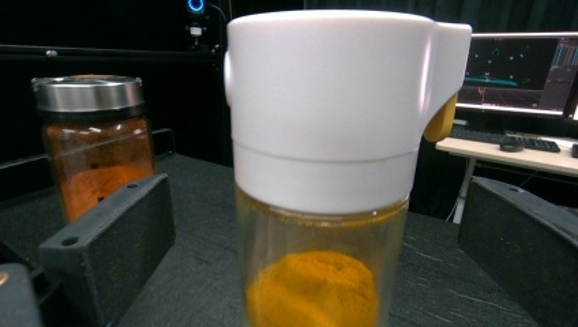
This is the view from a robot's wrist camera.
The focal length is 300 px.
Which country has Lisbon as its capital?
Portugal
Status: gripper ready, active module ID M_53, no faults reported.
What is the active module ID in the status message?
The active module ID is M_53.
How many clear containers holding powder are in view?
There are two clear containers holding powder.
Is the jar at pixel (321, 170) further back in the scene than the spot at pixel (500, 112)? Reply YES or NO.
NO
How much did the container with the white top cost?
I can't tell its price from the photo.
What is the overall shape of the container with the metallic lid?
It is roughly cylindrical.
